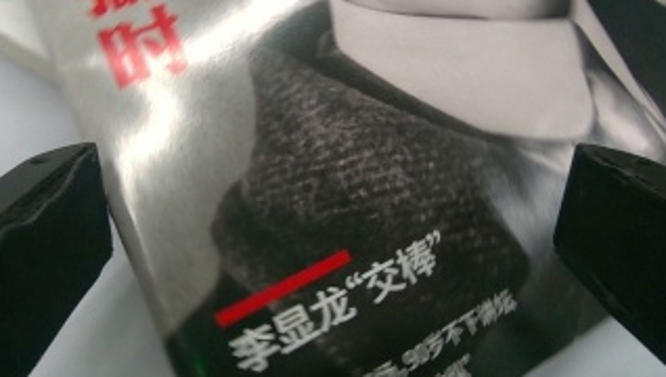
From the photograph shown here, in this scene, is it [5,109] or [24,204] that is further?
[5,109]

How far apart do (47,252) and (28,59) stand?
0.076m

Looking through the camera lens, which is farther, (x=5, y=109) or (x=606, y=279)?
(x=5, y=109)

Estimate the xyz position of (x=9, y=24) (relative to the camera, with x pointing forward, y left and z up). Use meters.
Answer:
(0.109, 0.084, 0.043)

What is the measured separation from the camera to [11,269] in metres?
0.059

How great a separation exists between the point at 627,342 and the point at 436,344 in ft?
0.238

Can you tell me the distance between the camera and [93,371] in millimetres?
103

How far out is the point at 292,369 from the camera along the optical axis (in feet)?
0.260

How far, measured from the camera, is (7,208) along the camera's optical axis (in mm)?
60

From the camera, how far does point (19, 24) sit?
4.30 inches

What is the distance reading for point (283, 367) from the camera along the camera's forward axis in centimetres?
7.9

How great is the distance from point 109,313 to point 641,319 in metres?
0.108

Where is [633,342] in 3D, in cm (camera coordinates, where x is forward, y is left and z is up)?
(12.8, -8.0, -4.1)

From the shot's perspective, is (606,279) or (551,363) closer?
(606,279)

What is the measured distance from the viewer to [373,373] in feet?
0.272

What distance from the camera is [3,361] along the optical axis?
2.32 inches

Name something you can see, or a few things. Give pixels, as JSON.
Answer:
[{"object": "cover", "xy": [361, 156]}]
